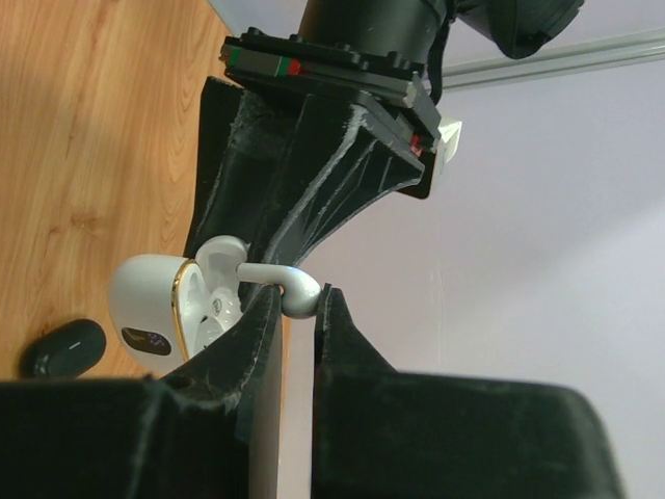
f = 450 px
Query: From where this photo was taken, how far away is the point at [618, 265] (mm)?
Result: In this image, the depth of the point at [618, 265] is roughly 607 mm.
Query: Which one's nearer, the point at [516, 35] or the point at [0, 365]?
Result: Weighing the point at [516, 35] against the point at [0, 365] for camera distance, the nearer is the point at [516, 35].
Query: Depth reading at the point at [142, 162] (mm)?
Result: The point at [142, 162] has a depth from the camera of 419 mm.
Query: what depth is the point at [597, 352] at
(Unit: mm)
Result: From the viewpoint of this photo, the point at [597, 352] is 585 mm away.
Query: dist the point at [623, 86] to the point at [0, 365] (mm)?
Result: The Euclidean distance from the point at [623, 86] to the point at [0, 365] measures 822 mm.
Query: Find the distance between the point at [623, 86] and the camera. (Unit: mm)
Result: Looking through the camera, the point at [623, 86] is about 672 mm away.
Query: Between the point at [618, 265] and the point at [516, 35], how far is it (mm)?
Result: The point at [516, 35] and the point at [618, 265] sit about 499 mm from each other.
